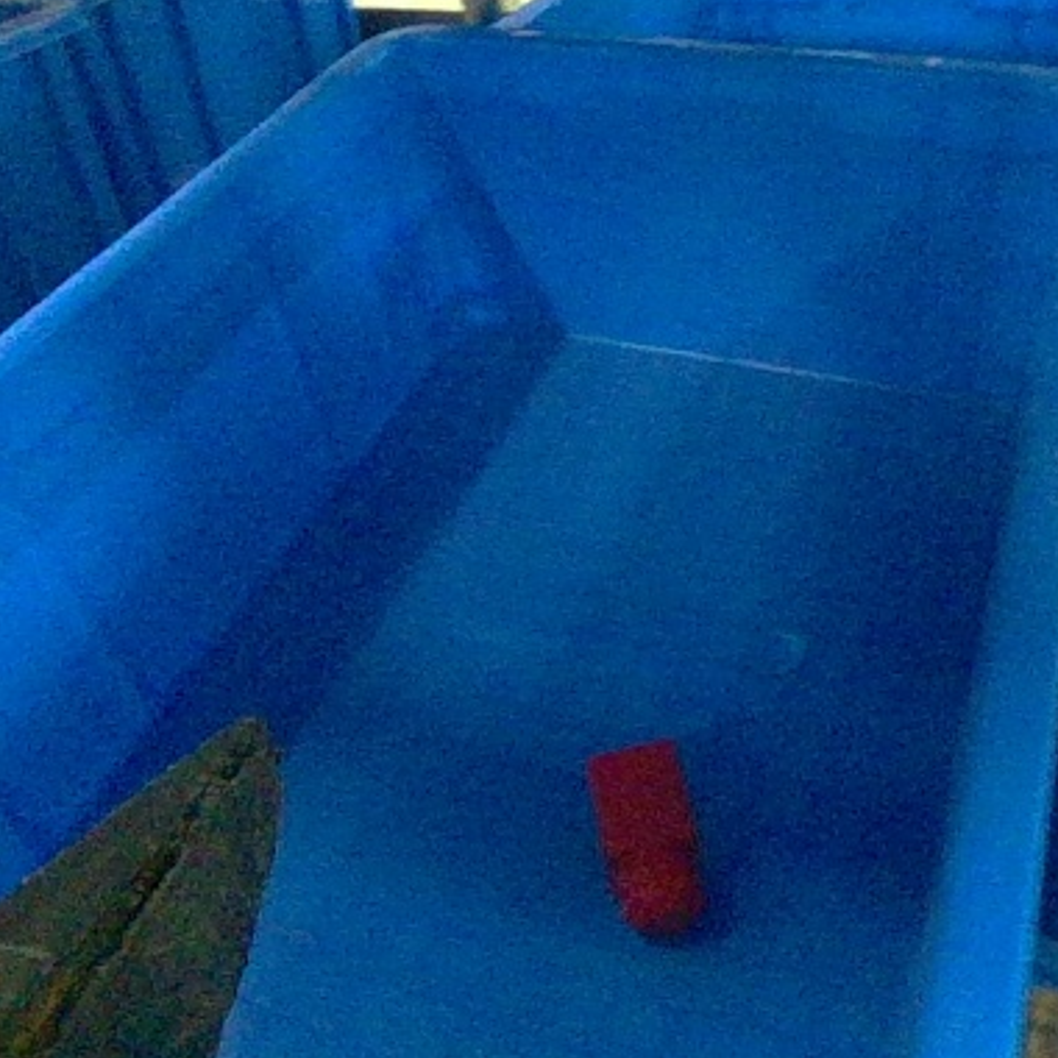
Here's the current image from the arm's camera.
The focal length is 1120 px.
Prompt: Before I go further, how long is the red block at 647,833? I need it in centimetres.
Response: 6.2 centimetres

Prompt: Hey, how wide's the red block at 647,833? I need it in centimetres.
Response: 3.1 centimetres

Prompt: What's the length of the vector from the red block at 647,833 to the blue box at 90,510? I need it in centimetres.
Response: 22.1 centimetres

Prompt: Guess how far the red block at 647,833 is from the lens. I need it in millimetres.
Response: 357 millimetres

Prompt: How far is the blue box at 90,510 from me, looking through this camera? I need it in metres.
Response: 0.385 metres

